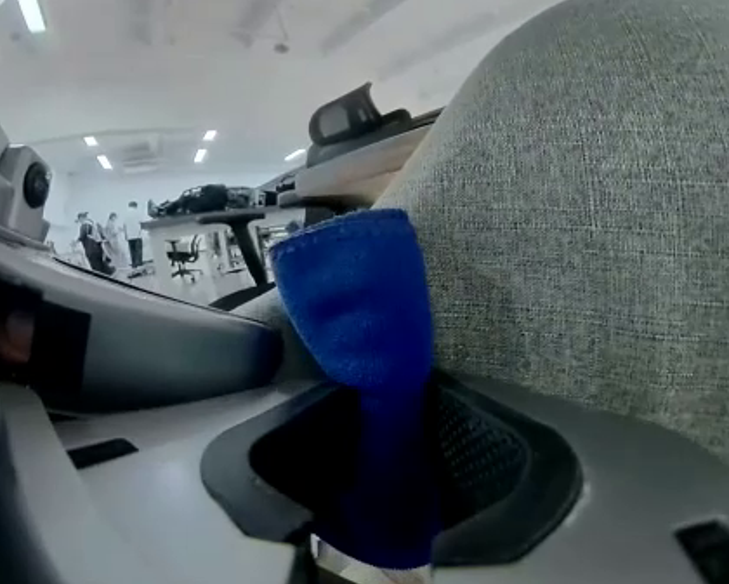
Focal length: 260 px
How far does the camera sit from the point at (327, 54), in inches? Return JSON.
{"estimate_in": 132}
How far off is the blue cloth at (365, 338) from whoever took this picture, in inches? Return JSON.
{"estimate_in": 4}
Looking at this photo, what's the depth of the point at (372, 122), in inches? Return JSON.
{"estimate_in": 29}
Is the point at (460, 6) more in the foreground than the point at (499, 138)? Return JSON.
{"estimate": false}
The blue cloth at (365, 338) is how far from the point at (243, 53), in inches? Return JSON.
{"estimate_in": 186}
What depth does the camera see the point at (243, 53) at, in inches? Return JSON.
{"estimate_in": 108}
